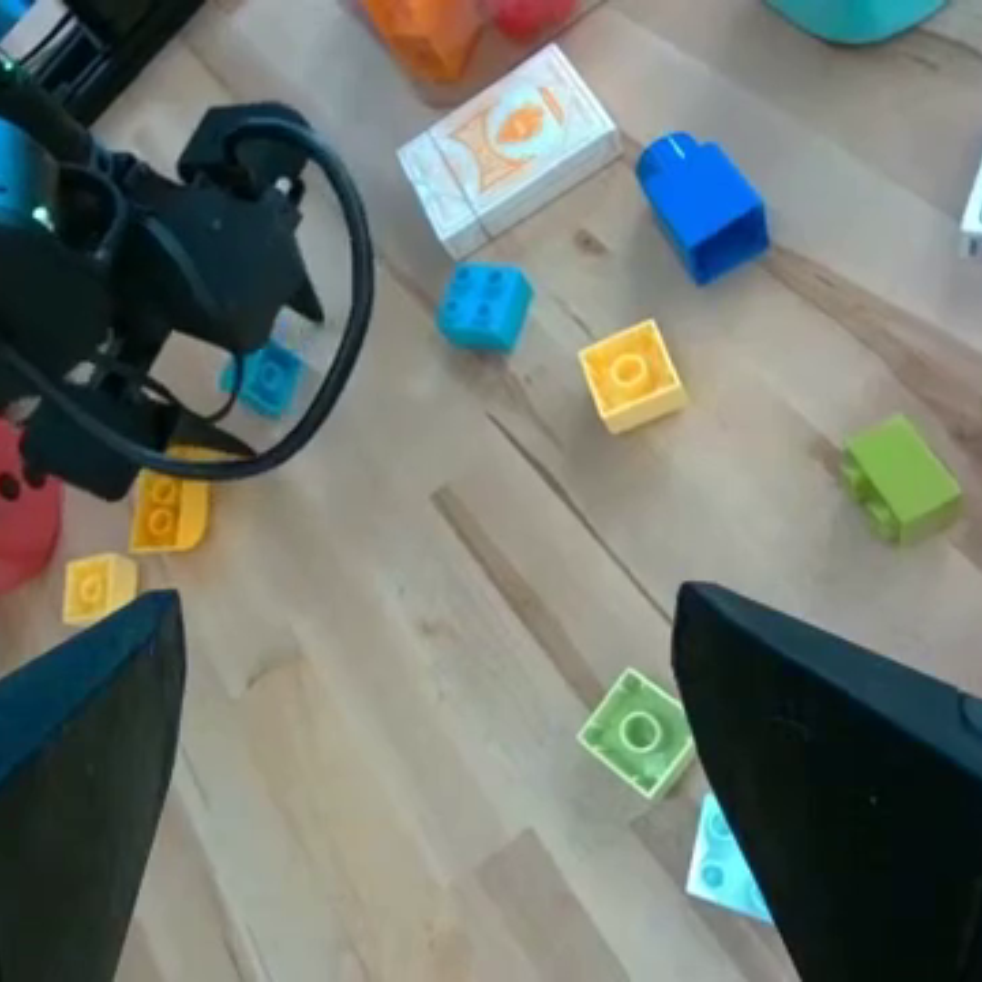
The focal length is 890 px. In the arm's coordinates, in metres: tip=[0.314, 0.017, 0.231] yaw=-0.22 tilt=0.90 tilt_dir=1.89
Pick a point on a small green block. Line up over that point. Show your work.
Small green block: pixel (636, 737)
Going straight down, the gripper lands at: (779, 763)
Offset right in the picture ≈ -0.042 m
Offset up in the picture ≈ 0.009 m
Picture right, in the arm's axes = (cos(yaw), sin(yaw)) = (cos(-0.22), sin(-0.22)) = (0.976, -0.218)
Picture up, in the arm's axes = (-sin(yaw), cos(yaw)) = (0.218, 0.976)
Move = offset right × picture right + offset up × picture up = -0.042 × (0.976, -0.218) + 0.009 × (0.218, 0.976) = (-0.039, 0.018) m
Target = tip + move = (0.314, 0.017) + (-0.039, 0.018) = (0.275, 0.035) m
Length of the move = √((-0.039)² + 0.018²) = 0.043 m
Already lined up (within 0.02 m)? 0.043 ≥ 0.02, so no
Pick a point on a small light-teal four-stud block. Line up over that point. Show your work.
Small light-teal four-stud block: pixel (486, 298)
Going straight down, the gripper lands at: (779, 763)
Offset right in the picture ≈ -0.086 m
Offset up in the picture ≈ 0.197 m
Picture right, in the arm's axes = (cos(yaw), sin(yaw)) = (cos(-0.22), sin(-0.22)) = (0.976, -0.218)
Picture up, in the arm's axes = (-sin(yaw), cos(yaw)) = (0.218, 0.976)
Move = offset right × picture right + offset up × picture up = -0.086 × (0.976, -0.218) + 0.197 × (0.218, 0.976) = (-0.041, 0.211) m
Target = tip + move = (0.314, 0.017) + (-0.041, 0.211) = (0.273, 0.228) m
Length of the move = √((-0.041)² + 0.211²) = 0.215 m
Already lined up (within 0.02 m)? 0.215 ≥ 0.02, so no
